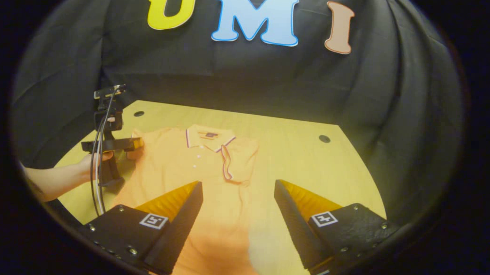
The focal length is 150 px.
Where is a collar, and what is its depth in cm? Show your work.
Position in the image: (212, 137)
Opposite edges: (186, 135), (230, 142)
Size in the image = sqrt((230 - 186)^2 + (142 - 135)^2) = 45 px
Real size ≈ 15.5 cm
Distance from the camera = focal length * real size / size in the image = 150 * 15.5 / 45 = 51.7 cm
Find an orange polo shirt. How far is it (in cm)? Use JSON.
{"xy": [200, 153], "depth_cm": 43.7}
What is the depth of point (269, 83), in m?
0.63
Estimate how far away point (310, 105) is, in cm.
64.7
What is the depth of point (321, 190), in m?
0.33
